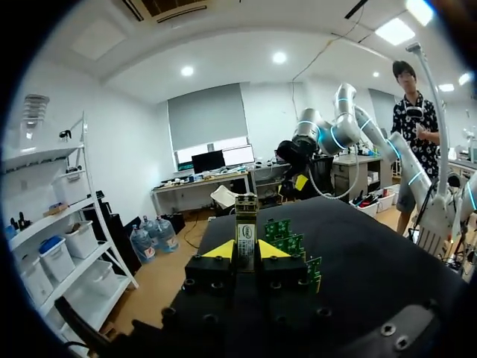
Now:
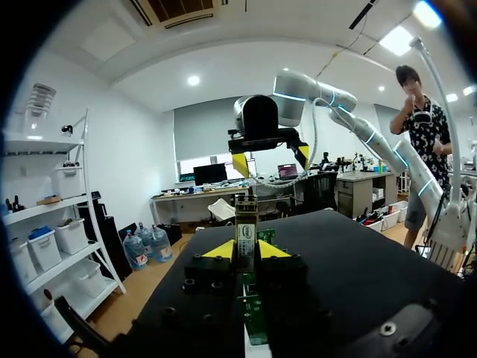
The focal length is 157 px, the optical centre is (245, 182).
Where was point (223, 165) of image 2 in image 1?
[220, 152]
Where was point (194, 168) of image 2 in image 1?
[192, 157]
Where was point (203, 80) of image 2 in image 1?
[196, 70]
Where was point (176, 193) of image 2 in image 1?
[176, 183]
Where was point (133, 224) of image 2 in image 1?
[137, 218]
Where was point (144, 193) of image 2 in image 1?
[145, 185]
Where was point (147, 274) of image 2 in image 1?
[155, 266]
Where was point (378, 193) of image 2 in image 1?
[373, 176]
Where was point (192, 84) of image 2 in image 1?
[186, 75]
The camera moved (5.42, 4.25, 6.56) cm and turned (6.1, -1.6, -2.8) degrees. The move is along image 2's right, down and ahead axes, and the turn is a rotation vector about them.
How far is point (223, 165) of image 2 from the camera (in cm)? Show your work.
In image 1: (220, 152)
Lens distortion: small
Corrected for the turn = (220, 152) rotated by (-6.1, 1.6, 2.8) degrees = (226, 168)
Disparity in x = 226 - 223 = 3 px, too small to triangulate
Depth by eye: about 297.3 cm
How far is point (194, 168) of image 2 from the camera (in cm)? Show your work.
In image 1: (192, 157)
Lens distortion: small
Corrected for the turn = (192, 157) rotated by (-6.1, 1.6, 2.8) degrees = (198, 172)
Disparity in x = 198 - 194 = 4 px, too small to triangulate
Depth by eye: about 284.4 cm
